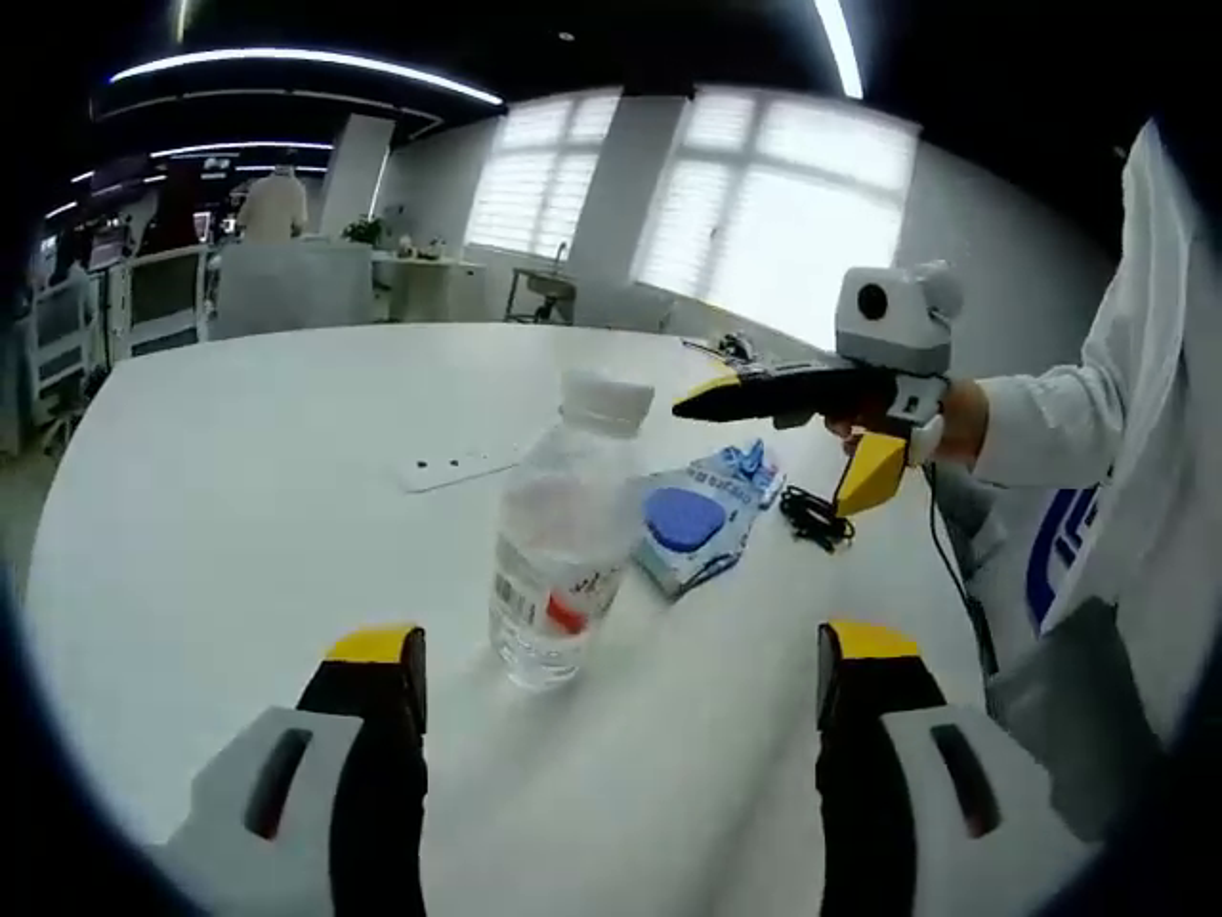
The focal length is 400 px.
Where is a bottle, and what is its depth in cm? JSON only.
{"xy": [569, 505], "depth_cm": 14.4}
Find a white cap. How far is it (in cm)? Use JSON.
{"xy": [613, 405], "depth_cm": 13.8}
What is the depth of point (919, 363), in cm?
18.9
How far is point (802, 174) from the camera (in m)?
1.948
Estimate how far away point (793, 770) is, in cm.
17.5
